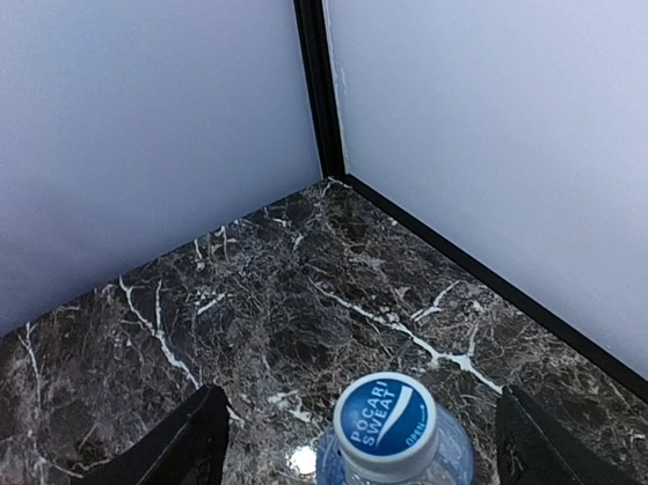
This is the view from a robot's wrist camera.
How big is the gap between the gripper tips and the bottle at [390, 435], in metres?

0.012m

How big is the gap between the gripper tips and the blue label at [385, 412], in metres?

0.011m

